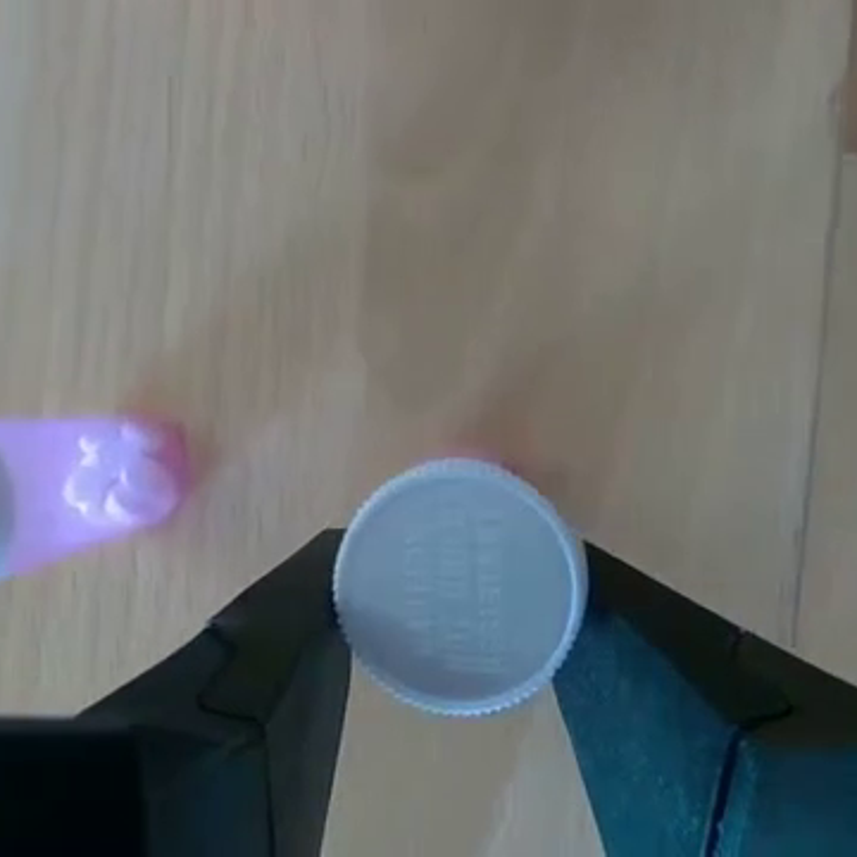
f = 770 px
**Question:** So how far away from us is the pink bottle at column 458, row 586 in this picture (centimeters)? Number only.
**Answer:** 8

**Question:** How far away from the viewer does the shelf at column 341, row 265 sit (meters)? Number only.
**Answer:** 0.14

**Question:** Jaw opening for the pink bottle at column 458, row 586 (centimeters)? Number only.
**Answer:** 3

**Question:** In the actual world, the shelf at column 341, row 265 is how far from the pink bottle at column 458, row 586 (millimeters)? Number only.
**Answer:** 80

